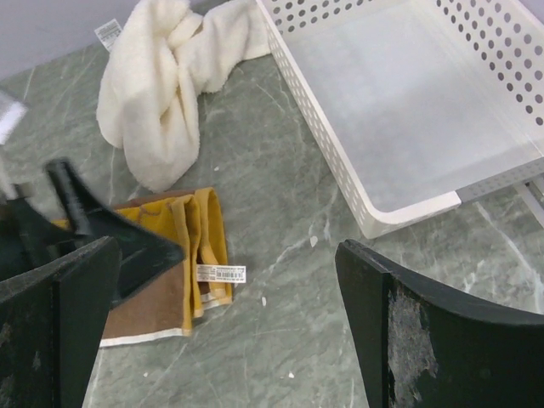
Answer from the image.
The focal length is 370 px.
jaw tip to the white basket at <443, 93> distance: 35.2 cm
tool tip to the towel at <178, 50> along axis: 32.3 cm
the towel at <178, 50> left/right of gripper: left
